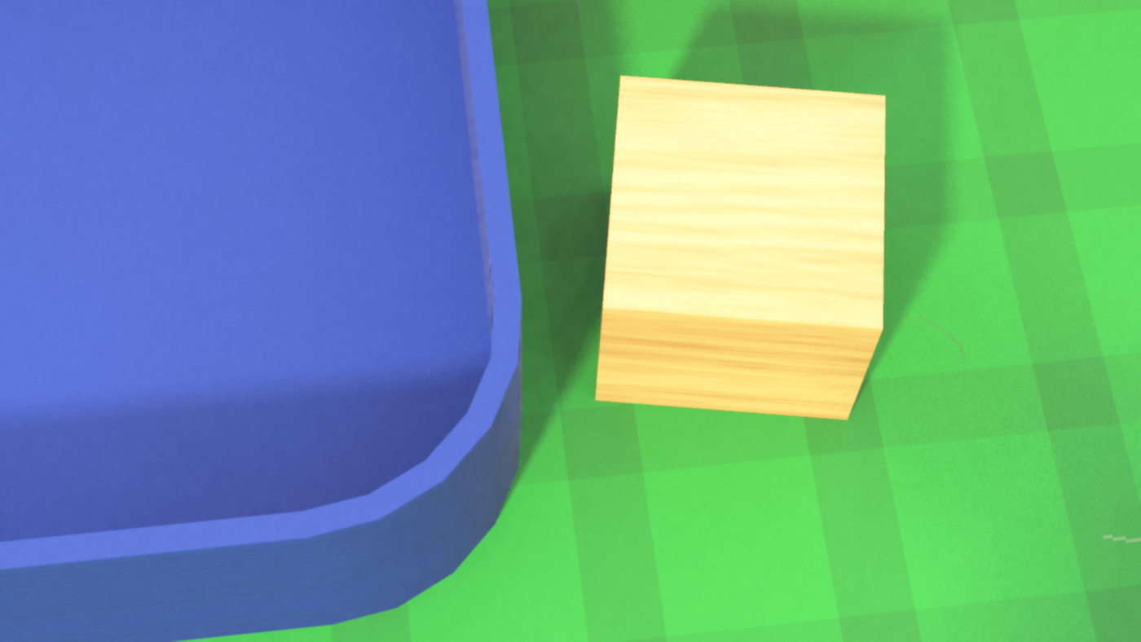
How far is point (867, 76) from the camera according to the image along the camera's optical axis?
40.4 cm

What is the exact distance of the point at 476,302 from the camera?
378mm

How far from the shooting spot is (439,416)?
36.8 centimetres

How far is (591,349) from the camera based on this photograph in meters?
0.38

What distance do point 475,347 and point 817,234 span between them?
0.07 meters

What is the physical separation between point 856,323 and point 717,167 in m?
0.04

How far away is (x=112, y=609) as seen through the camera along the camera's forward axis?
0.33 meters

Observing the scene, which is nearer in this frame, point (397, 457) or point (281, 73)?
point (397, 457)

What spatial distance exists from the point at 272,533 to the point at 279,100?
11.5 cm

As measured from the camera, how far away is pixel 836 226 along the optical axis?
1.128 feet

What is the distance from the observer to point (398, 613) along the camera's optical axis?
0.35 m

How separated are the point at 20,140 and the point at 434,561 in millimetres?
122

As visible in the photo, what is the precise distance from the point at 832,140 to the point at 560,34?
78 millimetres

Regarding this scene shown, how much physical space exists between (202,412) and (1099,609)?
0.17 m

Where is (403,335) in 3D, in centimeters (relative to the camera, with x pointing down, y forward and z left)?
(0.3, 37.4, 3.1)

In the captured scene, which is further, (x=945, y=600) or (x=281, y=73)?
(x=281, y=73)

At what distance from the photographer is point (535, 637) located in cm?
35.4

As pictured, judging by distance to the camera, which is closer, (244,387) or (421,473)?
(421,473)

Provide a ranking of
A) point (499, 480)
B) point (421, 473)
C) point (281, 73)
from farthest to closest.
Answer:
point (281, 73)
point (499, 480)
point (421, 473)

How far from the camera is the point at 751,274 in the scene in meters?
0.34

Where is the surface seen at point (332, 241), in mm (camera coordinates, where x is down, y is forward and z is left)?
(-15, 382, 46)

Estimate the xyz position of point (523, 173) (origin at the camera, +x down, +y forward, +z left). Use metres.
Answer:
(-0.029, 0.393, 0.009)

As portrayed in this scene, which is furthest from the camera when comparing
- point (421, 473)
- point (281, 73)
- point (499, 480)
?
point (281, 73)
